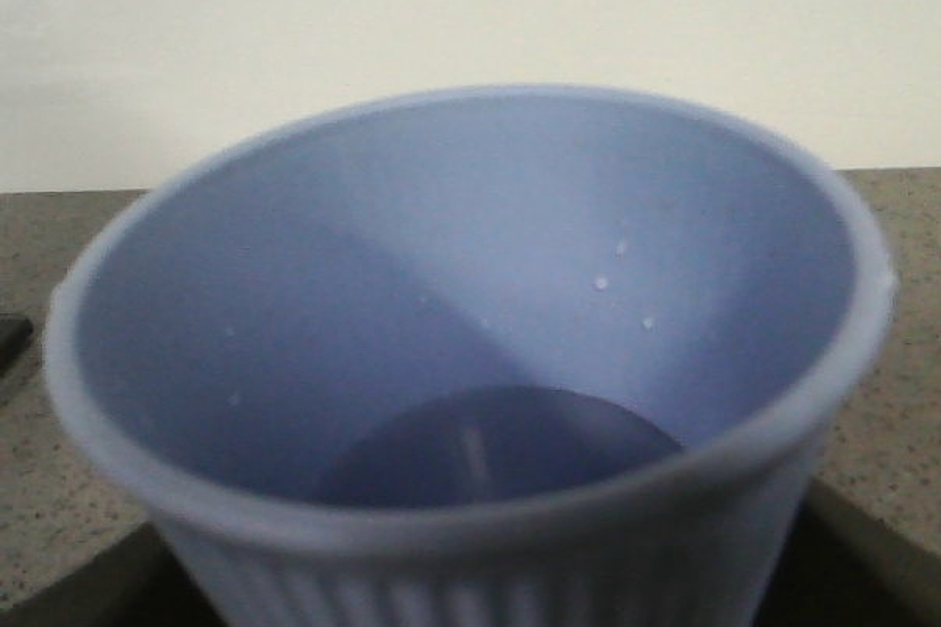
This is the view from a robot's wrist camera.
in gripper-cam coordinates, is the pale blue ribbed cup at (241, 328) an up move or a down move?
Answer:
up
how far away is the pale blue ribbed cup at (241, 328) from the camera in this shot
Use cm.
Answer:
9.3
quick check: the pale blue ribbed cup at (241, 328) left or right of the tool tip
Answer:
left
